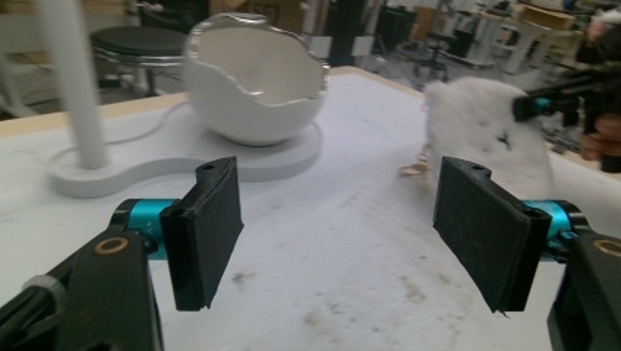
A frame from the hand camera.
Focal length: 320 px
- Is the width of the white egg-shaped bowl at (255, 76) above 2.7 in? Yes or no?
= Yes.
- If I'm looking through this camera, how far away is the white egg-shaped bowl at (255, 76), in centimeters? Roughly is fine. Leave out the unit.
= 36
